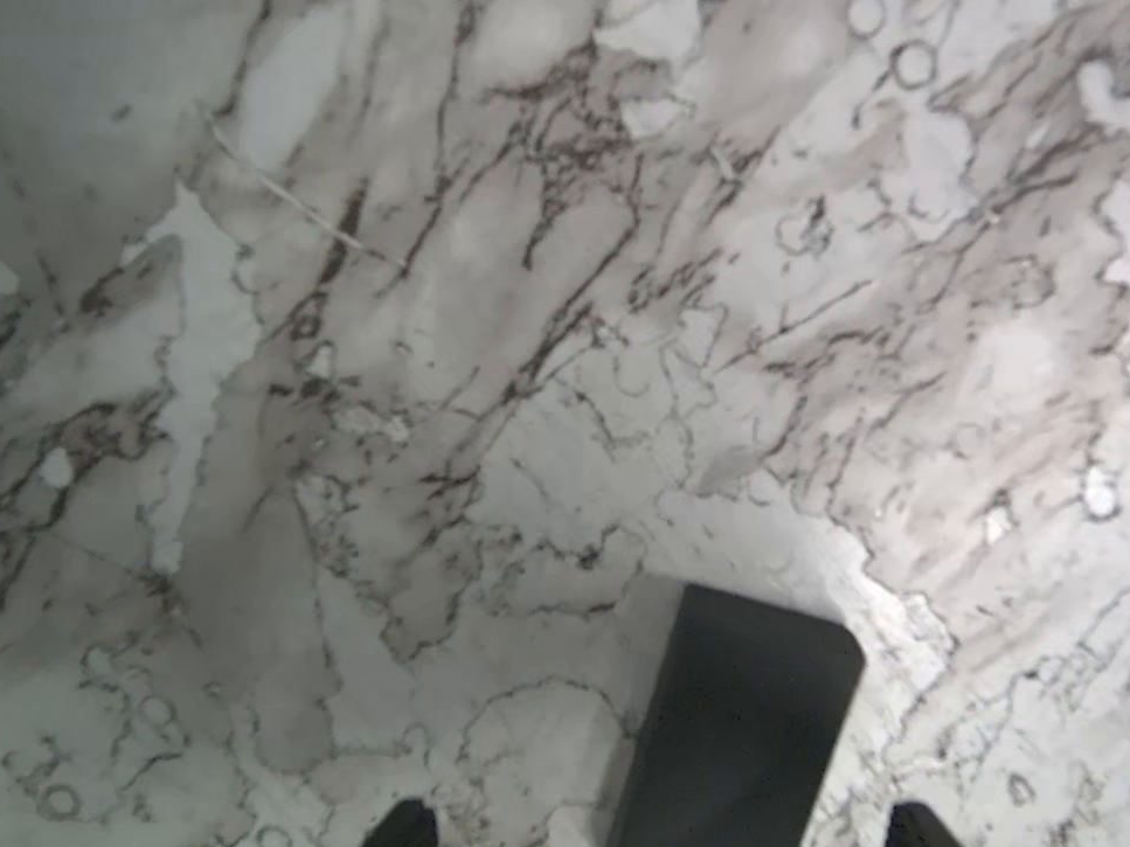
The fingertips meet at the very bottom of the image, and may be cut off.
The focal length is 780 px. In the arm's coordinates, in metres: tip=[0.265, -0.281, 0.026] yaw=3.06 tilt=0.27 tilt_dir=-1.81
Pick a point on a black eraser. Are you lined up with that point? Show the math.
Black eraser: at (756, 667)
Spot straight below the gripper: (643, 786)
Error right in the picture ≈ 0.015 m
Error up in the picture ≈ 0.015 m
Picture right, in the arm's axes = (cos(yaw), sin(yaw)) = (cos(3.06), sin(3.06)) = (-0.997, 0.082)
Picture up, in the arm's axes = (-sin(yaw), cos(yaw)) = (-0.082, -0.997)
Move = error right × picture right + error up × picture up = 0.015 × (-0.997, 0.082) + 0.015 × (-0.082, -0.997) = (-0.016, -0.014) m
New position = tip + move = (0.265, -0.281) + (-0.016, -0.014) = (0.249, -0.295) m
Length of the move = √((-0.016)² + (-0.014)²) = 0.021 m
Lined up (within 0.02 m)? 0.021 ≥ 0.02, so no
